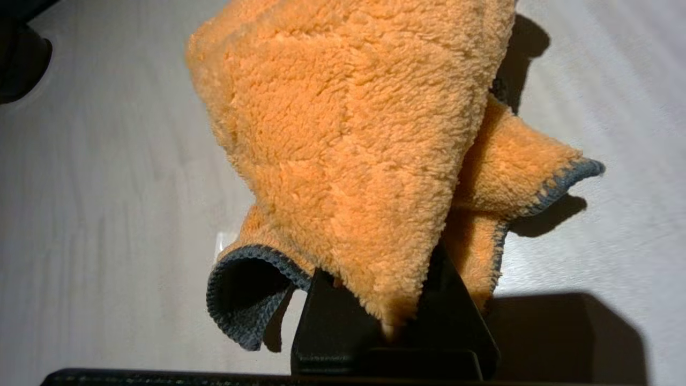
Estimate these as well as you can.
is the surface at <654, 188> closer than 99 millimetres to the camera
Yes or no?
no
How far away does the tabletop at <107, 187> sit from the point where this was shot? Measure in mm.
229 millimetres
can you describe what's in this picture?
a fuzzy orange cloth with dark grey edging is bunched up against a black gripper over a pale surface, with another black object in the top left corner.
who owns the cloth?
can't tell from the photo
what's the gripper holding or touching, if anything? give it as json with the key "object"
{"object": "orange cloth"}
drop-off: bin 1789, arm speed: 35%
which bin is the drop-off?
bin 1789
